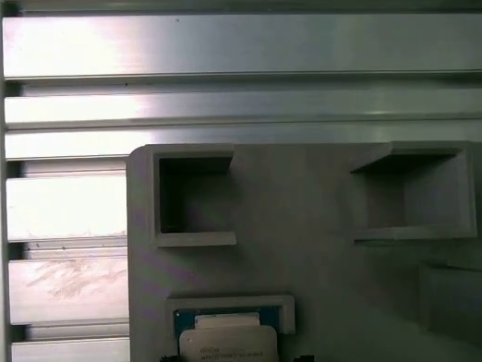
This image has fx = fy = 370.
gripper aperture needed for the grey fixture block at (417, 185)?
4.6 centimetres
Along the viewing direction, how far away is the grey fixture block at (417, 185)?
16.7 centimetres
